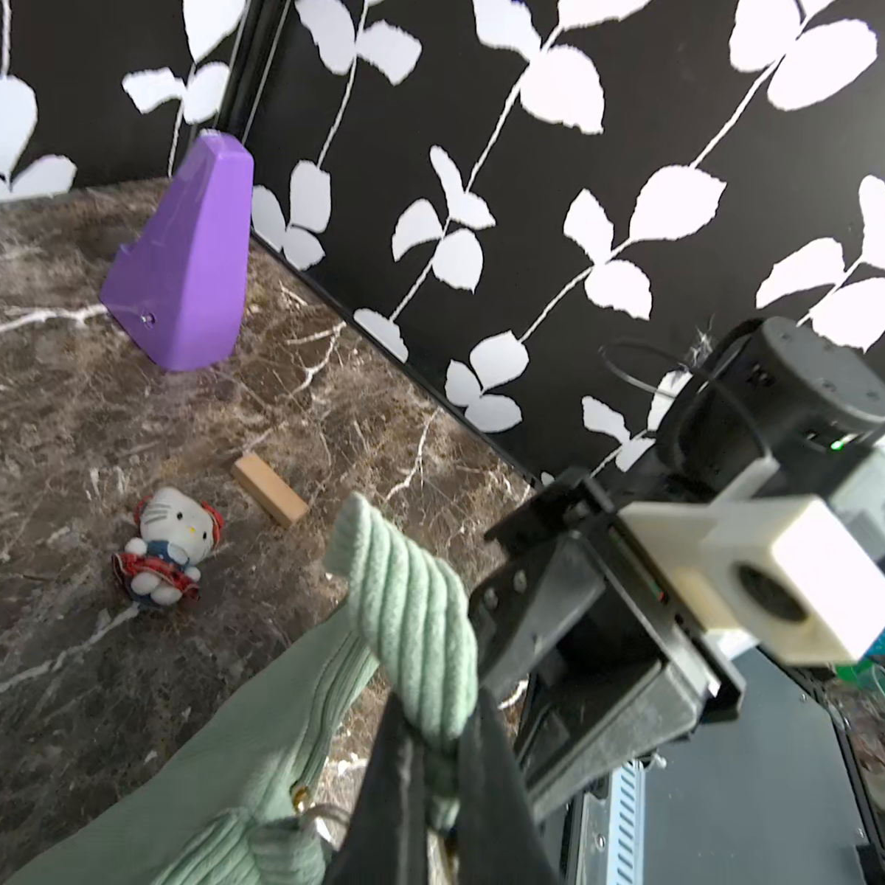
How far is the wooden block beyond where the jaws currently end, along the gripper axis?
A: 537 millimetres
B: 326 millimetres
B
State the lateral offset of the white cat plush with respect to the gripper tips.
A: 196 millimetres to the left
B: 196 millimetres to the right
A
Align with the wooden block: left or right?
A: left
B: right
A
remaining end effector advance to the white cat plush?
A: 236 millimetres
B: 396 millimetres
A
